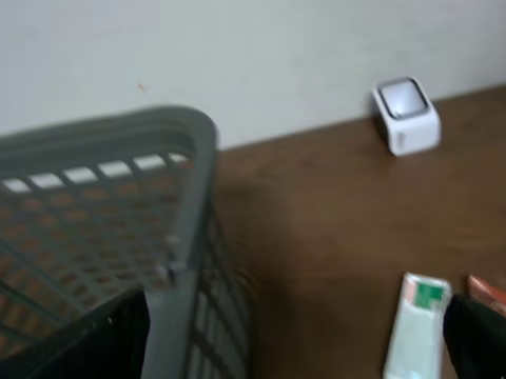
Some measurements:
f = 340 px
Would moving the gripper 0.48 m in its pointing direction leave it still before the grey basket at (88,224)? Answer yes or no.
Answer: No
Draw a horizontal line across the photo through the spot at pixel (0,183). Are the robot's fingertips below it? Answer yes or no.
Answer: Yes.
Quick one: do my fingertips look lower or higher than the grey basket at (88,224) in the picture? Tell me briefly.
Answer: The fingertips are lower in the picture.
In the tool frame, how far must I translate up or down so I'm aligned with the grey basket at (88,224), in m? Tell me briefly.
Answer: Move 0.130 m down.
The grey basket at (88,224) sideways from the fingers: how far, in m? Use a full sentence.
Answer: The side-to-side move that centers the gripper on the grey basket at (88,224) is 0.234 m left.
